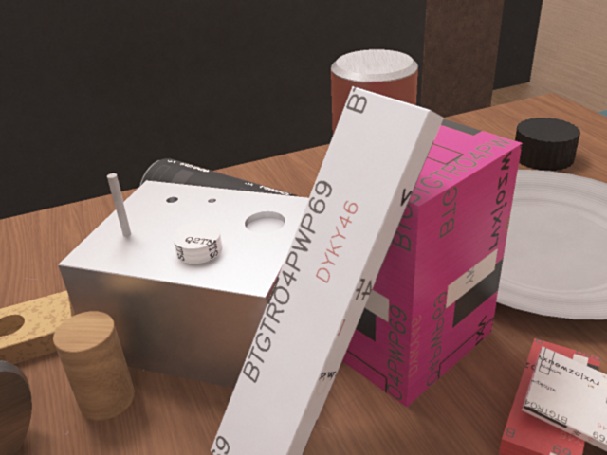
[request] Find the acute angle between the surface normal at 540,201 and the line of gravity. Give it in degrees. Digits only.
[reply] 22
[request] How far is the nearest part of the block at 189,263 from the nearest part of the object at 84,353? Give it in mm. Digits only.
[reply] 10
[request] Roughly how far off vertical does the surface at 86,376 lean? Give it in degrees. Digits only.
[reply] 0
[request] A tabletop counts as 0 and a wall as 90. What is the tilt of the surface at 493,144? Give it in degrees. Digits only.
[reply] 0
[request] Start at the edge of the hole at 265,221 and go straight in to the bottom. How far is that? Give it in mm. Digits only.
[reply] 5
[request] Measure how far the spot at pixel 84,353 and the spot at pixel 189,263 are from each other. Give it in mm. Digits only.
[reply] 70
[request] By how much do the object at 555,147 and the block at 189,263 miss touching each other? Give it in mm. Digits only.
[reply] 256
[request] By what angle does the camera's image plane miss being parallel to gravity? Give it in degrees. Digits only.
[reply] 33
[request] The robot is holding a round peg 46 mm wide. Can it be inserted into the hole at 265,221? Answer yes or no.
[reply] No
